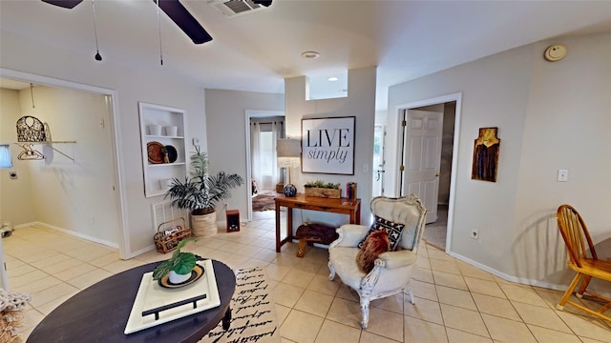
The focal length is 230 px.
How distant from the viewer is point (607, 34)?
2.08m

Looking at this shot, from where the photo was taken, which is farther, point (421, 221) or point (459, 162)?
point (459, 162)

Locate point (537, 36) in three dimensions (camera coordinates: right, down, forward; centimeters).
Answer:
(215, -125, 217)

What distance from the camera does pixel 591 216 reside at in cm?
225

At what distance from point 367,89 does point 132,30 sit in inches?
98.2

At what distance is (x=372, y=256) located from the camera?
201cm

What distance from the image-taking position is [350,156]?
3150 mm

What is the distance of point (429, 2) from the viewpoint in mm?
1627

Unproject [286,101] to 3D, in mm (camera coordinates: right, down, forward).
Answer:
(-274, -1032, 3445)

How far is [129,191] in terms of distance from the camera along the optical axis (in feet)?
10.0

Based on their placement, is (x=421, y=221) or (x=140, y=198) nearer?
(x=421, y=221)

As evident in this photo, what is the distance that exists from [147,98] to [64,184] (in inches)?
88.1

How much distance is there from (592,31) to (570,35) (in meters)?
0.14

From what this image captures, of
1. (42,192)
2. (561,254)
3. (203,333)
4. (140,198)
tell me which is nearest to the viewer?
(203,333)

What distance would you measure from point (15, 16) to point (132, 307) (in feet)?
7.94

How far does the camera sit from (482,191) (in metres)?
2.76

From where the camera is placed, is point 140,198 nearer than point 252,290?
No

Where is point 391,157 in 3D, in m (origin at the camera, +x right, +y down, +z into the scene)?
(1.49, -0.24, 4.05)

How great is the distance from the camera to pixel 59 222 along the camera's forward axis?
4.01m

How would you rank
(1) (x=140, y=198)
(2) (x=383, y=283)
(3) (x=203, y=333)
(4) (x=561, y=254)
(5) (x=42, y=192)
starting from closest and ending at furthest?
(3) (x=203, y=333) < (2) (x=383, y=283) < (4) (x=561, y=254) < (1) (x=140, y=198) < (5) (x=42, y=192)

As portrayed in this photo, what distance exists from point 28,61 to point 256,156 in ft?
16.4

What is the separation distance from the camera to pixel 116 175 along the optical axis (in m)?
2.94

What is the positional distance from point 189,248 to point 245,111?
95.4 inches
